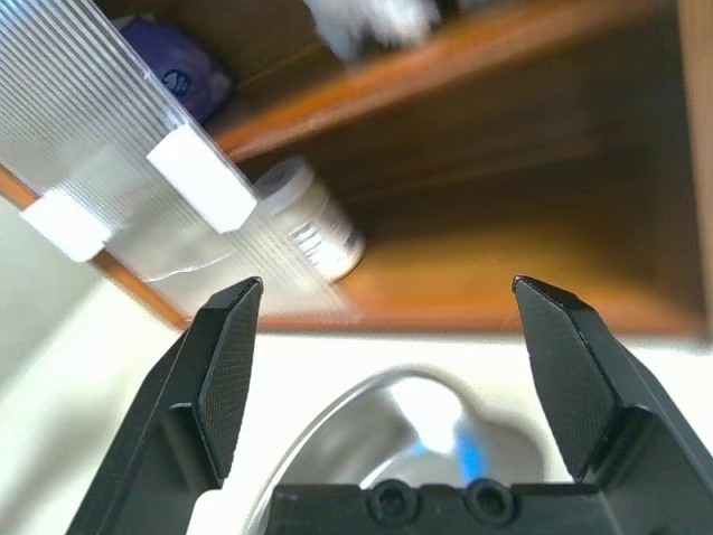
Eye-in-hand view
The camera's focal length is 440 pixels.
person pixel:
Person not found
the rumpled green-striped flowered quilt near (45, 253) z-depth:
No rumpled green-striped flowered quilt in view
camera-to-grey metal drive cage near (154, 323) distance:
No grey metal drive cage in view
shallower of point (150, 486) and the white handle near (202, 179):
Point (150, 486)
